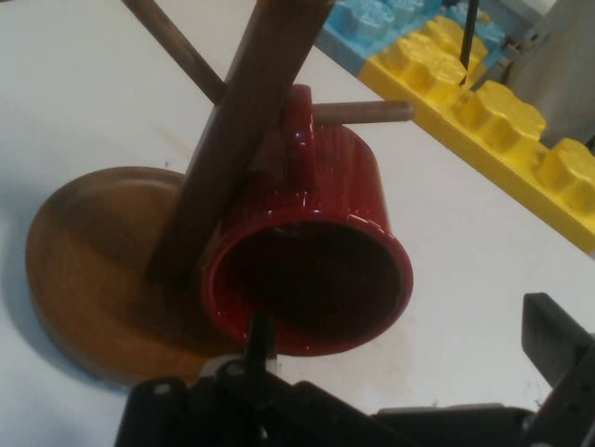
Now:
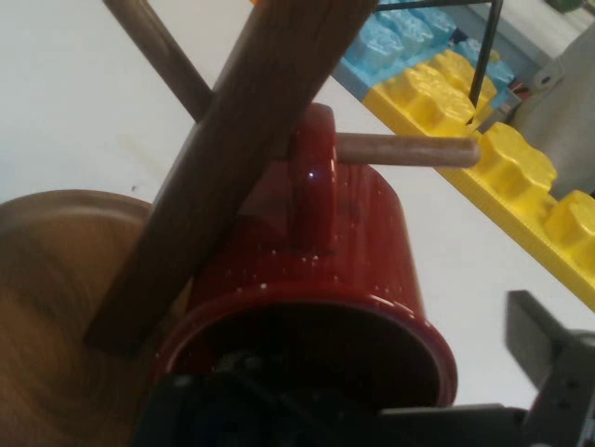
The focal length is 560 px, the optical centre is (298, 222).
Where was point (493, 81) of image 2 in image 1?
[484, 42]
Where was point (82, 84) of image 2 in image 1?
[114, 82]
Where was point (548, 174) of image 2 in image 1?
[537, 125]
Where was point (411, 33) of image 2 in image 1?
[401, 4]
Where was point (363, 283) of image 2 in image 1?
[341, 207]
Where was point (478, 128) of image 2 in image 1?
[471, 88]
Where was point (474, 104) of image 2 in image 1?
[465, 66]
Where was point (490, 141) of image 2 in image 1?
[480, 99]
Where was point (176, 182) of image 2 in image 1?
[204, 149]
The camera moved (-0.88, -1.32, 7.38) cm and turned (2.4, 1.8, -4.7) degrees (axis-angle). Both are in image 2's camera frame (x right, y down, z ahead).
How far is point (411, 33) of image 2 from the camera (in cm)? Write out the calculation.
In image 1: (401, 4)
Lens distortion: small
Without the rotation = (401, 4) rotated by (-2.4, -1.8, 4.7) degrees = (398, 40)
Disparity in x = 398 - 411 = -13 px
Pixels from centre = 398 - 298 = 100 px
Depth = (focal length · move right - pixels from centre · move ahead) / disparity = (560 · (-0.88) - 100 · 7.38) / (-13) = (-492.8 - 738) / (-13) = -1230.8 / (-13) = 94.7 cm
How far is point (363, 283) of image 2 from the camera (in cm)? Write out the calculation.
In image 1: (341, 207)
Lens distortion: small
Without the rotation = (341, 207) rotated by (-2.4, -1.8, 4.7) degrees = (323, 233)
Disparity in y = 233 - 283 = -50 px
Pixels from centre = 233 - 222 = 11 px
Depth = (focal length · move down - pixels from centre · move ahead) / disparity = (560 · (-1.32) - 11 · 7.38) / (-50) = (-739.2 - 81.18) / (-50) = -820.38 / (-50) = 16.4 cm
